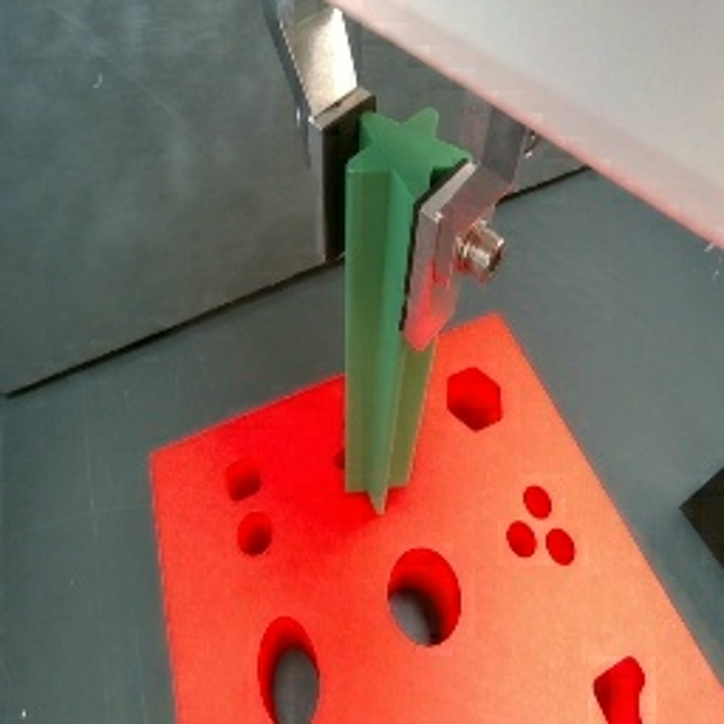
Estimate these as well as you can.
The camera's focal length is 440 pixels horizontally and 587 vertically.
depth from camera for the point at (708,289)
A. 83.9 centimeters
B. 18.1 centimeters
C. 8.4 centimeters
D. 39.0 centimeters
D

Which is the more distant of the point at (219,154) and the point at (343,479)?
A. the point at (219,154)
B. the point at (343,479)
A

Which is further off, the point at (18,360) or the point at (516,547)?
A. the point at (18,360)
B. the point at (516,547)
A

How far away from the viewer does the point at (292,363) sit?
A. 63.6 centimeters
B. 119.1 centimeters
C. 34.0 centimeters
C

Distance, the point at (708,289) to the point at (219,154)?
A. 182.7 centimeters
B. 42.8 centimeters
C. 88.5 centimeters
D. 20.7 centimeters
B

